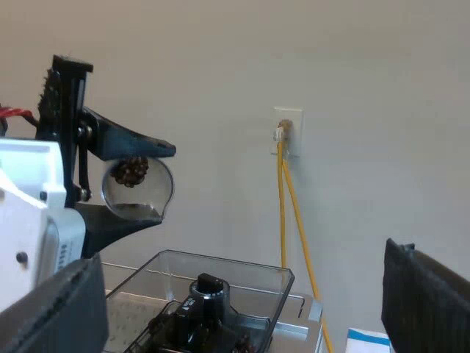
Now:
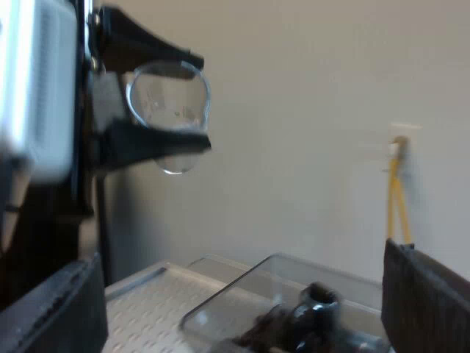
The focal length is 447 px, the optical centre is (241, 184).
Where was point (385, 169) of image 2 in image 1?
[274, 152]
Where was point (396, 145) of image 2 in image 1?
[281, 128]
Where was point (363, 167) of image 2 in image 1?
[253, 152]
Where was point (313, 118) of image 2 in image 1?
[201, 107]
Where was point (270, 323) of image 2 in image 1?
[160, 323]
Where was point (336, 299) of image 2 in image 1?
[223, 288]
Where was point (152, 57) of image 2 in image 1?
moved
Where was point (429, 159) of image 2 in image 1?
[312, 140]
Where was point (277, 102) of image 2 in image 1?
[164, 93]
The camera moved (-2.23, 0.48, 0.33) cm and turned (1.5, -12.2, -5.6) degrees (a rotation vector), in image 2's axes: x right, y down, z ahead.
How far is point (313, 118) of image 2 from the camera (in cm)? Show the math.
Same point in image 1: (201, 107)
Lens distortion: small
With the camera's turn undone = (201, 107) rotated by (-1.5, 12.2, 5.6) degrees = (304, 120)
Parallax in x = 304 − 313 = -9 px, too small to triangulate
Estimated depth ≈ 116.2 cm
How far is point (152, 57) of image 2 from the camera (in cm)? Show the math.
Same point in image 1: it moved, so can't triangulate
Estimated depth ≈ 29.5 cm
